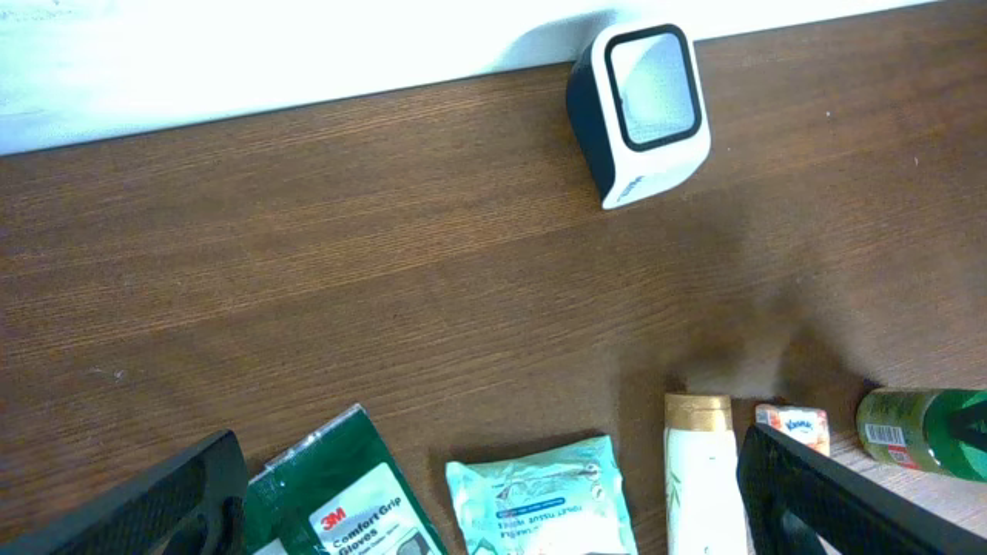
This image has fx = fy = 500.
Query: Trimming a strip off just one side edge, which side, left or right, would you crop to cut out the white tube but keep the pack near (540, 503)?
Result: Right.
Query: Which direction, right or left as seen in the image, should the pack be nudged to get it closer to the white tube?
Result: Right.
